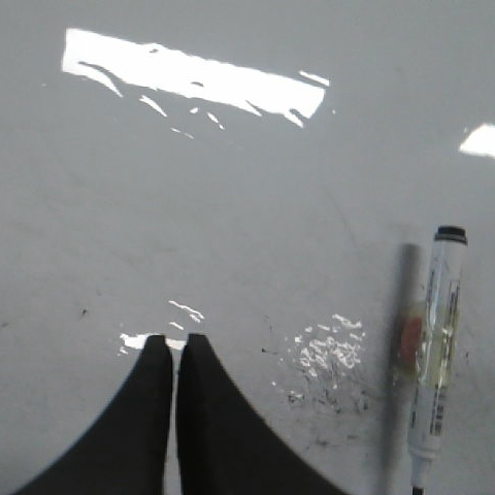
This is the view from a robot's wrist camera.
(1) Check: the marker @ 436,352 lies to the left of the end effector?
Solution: No
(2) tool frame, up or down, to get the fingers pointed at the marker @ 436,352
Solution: Shift down.
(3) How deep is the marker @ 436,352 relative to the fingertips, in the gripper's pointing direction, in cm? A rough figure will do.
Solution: 13 centimeters more.
